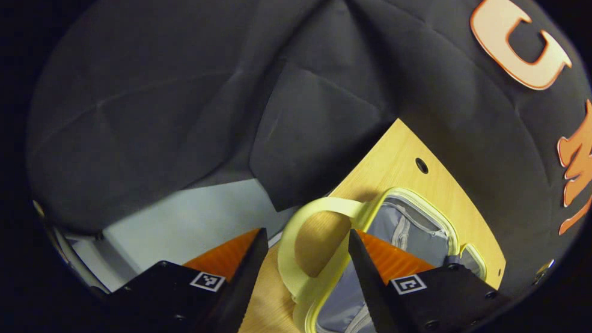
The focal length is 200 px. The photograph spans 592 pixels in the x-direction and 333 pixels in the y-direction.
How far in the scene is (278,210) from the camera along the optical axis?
43.14 inches

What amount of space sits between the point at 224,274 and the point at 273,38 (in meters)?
0.605

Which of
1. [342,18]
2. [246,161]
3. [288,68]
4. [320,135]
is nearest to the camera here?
[342,18]

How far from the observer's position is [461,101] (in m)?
0.380

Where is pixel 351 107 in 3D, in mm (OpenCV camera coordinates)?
(201, -242, 644)

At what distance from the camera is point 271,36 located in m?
0.430

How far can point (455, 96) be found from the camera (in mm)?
385

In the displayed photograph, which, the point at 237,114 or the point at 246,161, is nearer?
the point at 237,114

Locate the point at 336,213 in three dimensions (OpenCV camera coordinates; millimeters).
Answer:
(59, 80, 276)

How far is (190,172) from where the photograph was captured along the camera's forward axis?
2.620 ft

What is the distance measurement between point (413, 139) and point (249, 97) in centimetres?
59.6

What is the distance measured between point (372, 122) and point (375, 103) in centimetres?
8.6

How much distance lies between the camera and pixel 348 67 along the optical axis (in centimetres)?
54.7

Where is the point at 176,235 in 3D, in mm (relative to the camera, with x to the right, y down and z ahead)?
(-653, 438, 838)

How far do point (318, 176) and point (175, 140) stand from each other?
64.0cm

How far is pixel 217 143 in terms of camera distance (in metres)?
0.752

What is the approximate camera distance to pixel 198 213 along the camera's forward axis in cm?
93.8

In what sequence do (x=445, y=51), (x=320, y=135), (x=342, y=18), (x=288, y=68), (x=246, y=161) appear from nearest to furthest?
(x=445, y=51), (x=342, y=18), (x=288, y=68), (x=320, y=135), (x=246, y=161)

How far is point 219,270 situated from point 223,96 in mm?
600

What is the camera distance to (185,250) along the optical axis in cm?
81.5

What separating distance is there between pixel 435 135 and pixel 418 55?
312 millimetres
